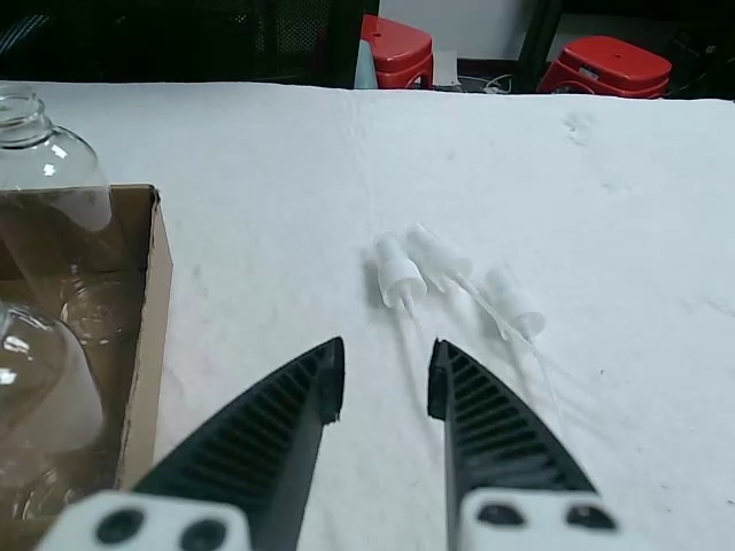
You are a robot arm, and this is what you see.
From the camera's viewpoint, the farther of the bottle @ x=36, y=138 and point x=308, y=328 is point x=308, y=328.
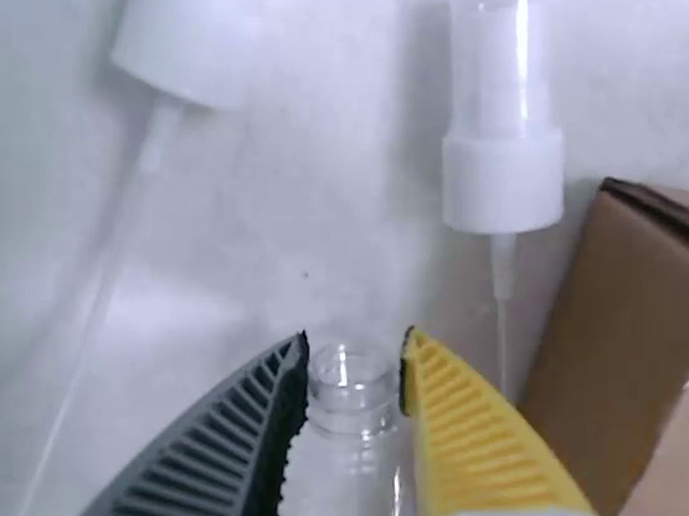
From the camera's viewpoint, the farther of point x=10, y=339 and the box wall @ x=648, y=360 is point x=10, y=339.
